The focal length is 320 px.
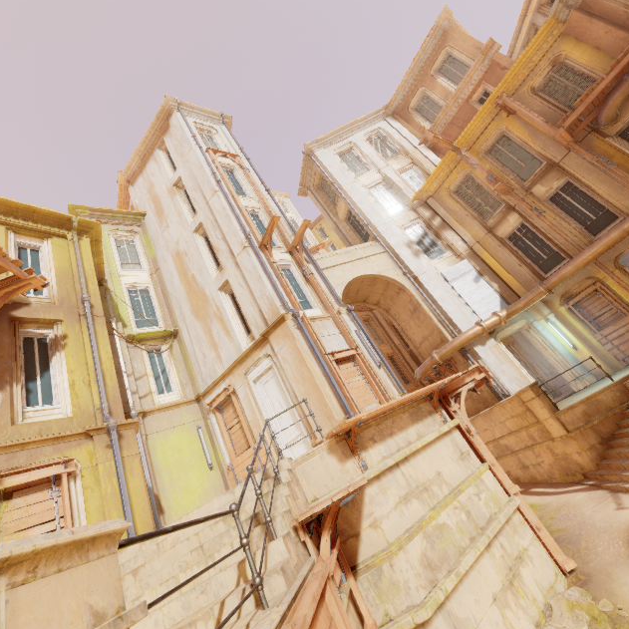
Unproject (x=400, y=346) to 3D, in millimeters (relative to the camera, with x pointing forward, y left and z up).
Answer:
(27403, -7353, -2709)

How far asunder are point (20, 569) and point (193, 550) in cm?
480

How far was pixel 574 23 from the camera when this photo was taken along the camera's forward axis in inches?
498

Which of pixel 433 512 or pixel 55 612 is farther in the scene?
pixel 433 512

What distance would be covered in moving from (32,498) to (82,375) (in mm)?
3235

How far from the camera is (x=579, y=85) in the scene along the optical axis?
13222 mm

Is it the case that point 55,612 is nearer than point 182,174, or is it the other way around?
point 55,612

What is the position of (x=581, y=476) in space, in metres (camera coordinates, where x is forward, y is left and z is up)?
(10.99, -9.16, -5.56)

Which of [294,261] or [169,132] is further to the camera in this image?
[169,132]

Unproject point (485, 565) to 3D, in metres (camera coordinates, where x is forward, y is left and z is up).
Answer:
(6.57, -3.51, -5.14)

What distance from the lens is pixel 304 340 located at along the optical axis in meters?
11.1

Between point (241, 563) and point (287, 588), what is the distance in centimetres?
85

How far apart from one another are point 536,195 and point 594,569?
1385cm

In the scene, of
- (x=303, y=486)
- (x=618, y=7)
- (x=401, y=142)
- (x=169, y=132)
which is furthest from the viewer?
(x=401, y=142)

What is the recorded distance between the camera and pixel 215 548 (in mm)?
4979

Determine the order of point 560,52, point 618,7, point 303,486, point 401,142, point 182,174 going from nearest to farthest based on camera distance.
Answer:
point 303,486 < point 618,7 < point 560,52 < point 182,174 < point 401,142

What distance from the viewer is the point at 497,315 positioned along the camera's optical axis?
1412 centimetres

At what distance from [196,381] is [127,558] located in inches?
317

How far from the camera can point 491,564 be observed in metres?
6.65

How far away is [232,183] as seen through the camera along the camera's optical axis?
17124mm

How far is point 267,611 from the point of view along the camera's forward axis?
3.06 meters

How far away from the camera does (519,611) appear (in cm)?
627

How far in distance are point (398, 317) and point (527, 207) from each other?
310 inches
